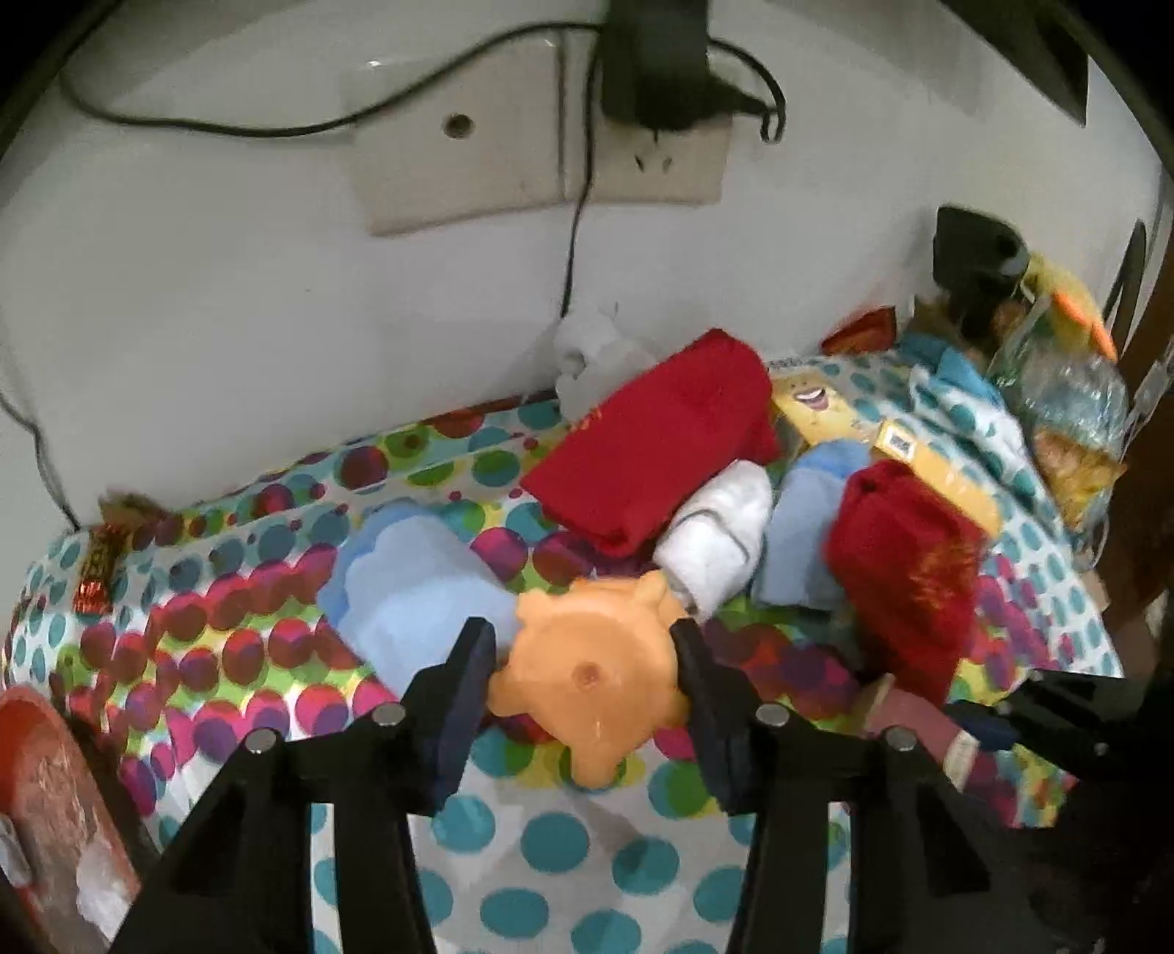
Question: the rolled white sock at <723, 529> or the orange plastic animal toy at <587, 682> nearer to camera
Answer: orange plastic animal toy

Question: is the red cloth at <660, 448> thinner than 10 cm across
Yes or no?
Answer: yes

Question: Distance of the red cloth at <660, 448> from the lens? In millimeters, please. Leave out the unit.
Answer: 168

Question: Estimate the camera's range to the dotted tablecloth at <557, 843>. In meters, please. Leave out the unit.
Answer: 0.129

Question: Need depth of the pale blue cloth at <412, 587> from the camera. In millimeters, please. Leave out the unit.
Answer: 151

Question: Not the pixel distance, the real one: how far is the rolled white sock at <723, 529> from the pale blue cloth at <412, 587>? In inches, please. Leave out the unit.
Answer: 4.6

